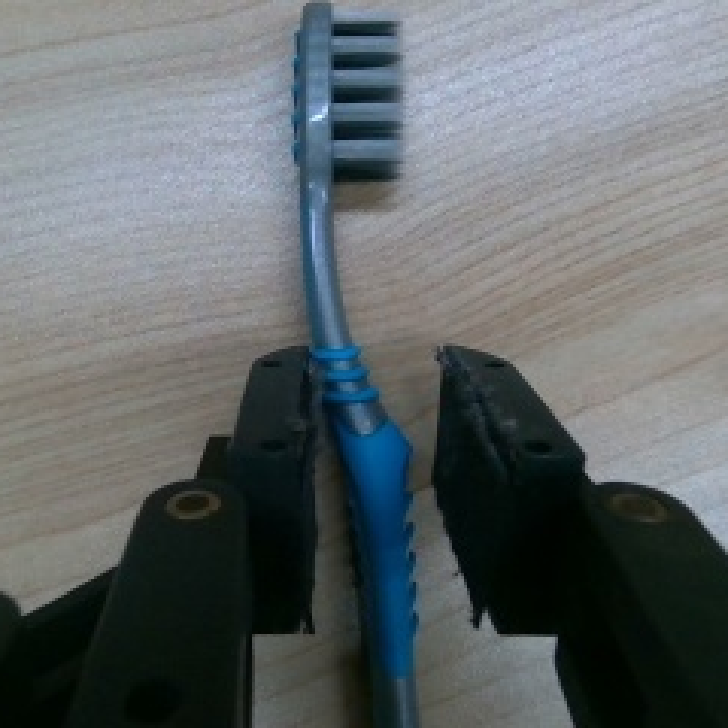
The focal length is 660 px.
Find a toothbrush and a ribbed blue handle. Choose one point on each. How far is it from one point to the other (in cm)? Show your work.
Toothbrush: at (347, 40), depth: about 9.8 cm
Ribbed blue handle: at (377, 453), depth: about 8.6 cm
Gap in the image plane: about 6.0 cm
Depth gap = 9.8 - 8.6 = 1.2 cm
Straight-line distance = sqrt(gap in the image plane^2 + depth gap^2) = sqrt(6.0^2 + 1.2^2) = 6.1 cm
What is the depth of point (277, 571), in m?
0.074
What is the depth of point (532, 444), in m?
0.072
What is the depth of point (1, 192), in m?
0.113
